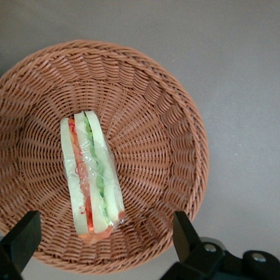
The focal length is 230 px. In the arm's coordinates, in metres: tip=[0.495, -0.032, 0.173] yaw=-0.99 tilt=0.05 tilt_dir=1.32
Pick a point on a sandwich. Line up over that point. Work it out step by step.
Sandwich: pixel (91, 178)
Where the gripper would land: (116, 184)
Gap right in the image ≈ -0.025 m
Gap up in the image ≈ 0.007 m
Image right, in the arm's axes = (cos(yaw), sin(yaw)) = (cos(-0.99), sin(-0.99)) = (0.549, -0.836)
Image up, in the arm's axes = (-sin(yaw), cos(yaw)) = (0.836, 0.549)
Move = gap right × image right + gap up × image up = -0.025 × (0.549, -0.836) + 0.007 × (0.836, 0.549) = (-0.008, 0.025) m
Target = tip + move = (0.495, -0.032) + (-0.008, 0.025) = (0.487, -0.007) m
Distance to move = √((-0.008)² + 0.025²) = 0.026 m
Lined up before moving (within 0.02 m)? 0.026 ≥ 0.02, so no
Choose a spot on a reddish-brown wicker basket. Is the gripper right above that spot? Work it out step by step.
Reddish-brown wicker basket: pixel (165, 122)
Where the gripper would land: (116, 184)
Gap right in the image ≈ 0.062 m
Gap up in the image ≈ 0.060 m
Image right, in the arm's axes = (cos(yaw), sin(yaw)) = (cos(-0.99), sin(-0.99)) = (0.549, -0.836)
Image up, in the arm's axes = (-sin(yaw), cos(yaw)) = (0.836, 0.549)
Move = gap right × image right + gap up × image up = 0.062 × (0.549, -0.836) + 0.060 × (0.836, 0.549) = (0.084, -0.019) m
Target = tip + move = (0.495, -0.032) + (0.084, -0.019) = (0.579, -0.051) m
Distance to move = √(0.084² + (-0.019)²) = 0.086 m
Lined up (within 0.02 m)? 0.086 ≥ 0.02, so no
